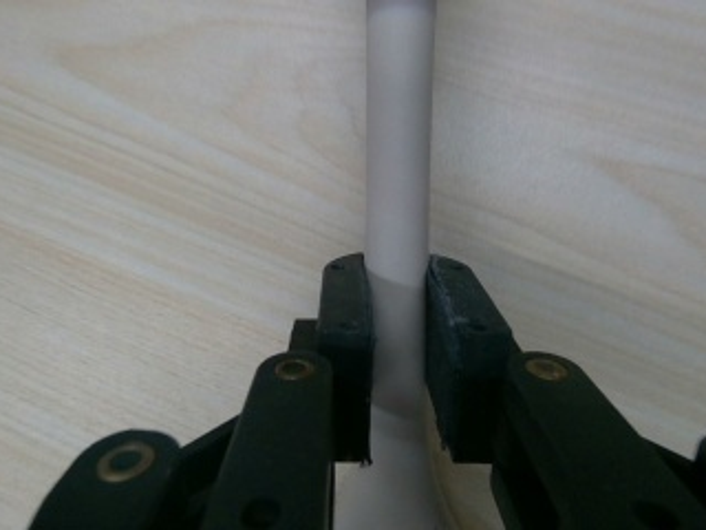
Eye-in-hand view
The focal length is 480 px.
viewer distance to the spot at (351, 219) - 127 millimeters.
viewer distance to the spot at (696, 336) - 113 millimeters.
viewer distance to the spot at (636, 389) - 113 millimeters.
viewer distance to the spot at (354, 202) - 127 millimeters.
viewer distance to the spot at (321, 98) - 131 millimeters.
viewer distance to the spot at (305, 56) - 133 millimeters.
